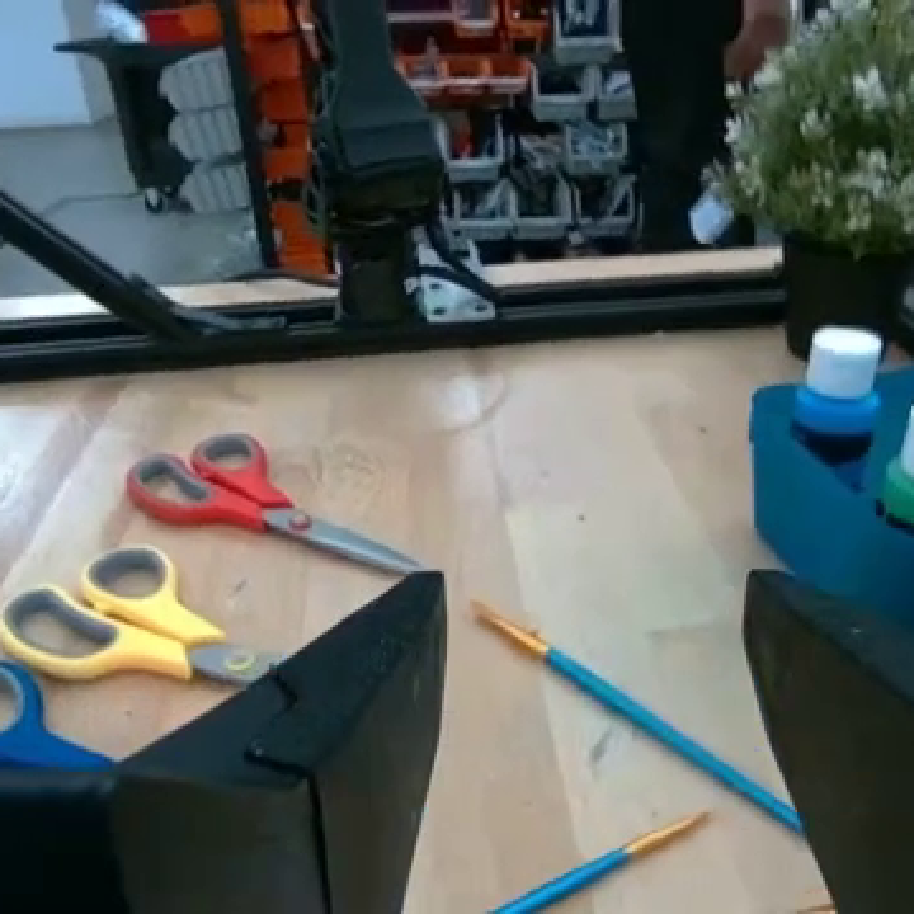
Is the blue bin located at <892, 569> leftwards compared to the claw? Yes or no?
no
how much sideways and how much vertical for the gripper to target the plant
0.185 m to the right, 0.069 m up
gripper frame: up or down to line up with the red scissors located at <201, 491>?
down
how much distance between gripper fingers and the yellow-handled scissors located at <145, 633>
0.278 m
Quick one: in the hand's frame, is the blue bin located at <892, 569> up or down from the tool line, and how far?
0.082 m down
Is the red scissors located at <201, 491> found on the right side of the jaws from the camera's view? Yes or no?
no
